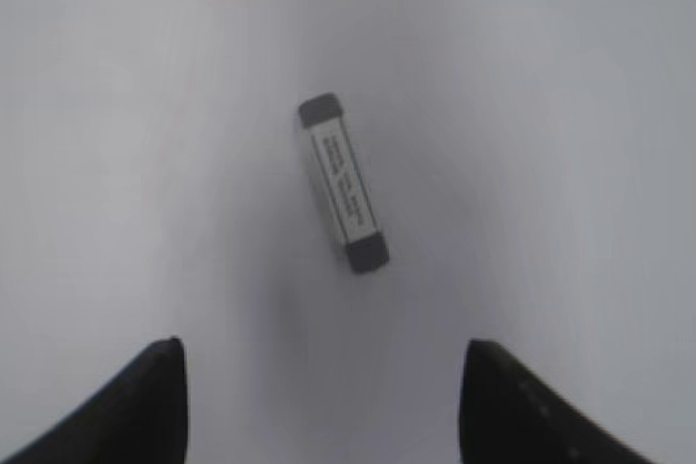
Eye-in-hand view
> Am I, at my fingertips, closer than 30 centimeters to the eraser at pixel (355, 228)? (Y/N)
Y
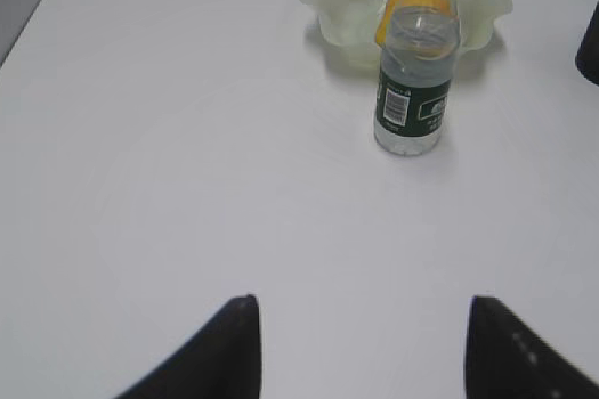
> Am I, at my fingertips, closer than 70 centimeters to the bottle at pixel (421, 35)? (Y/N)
Y
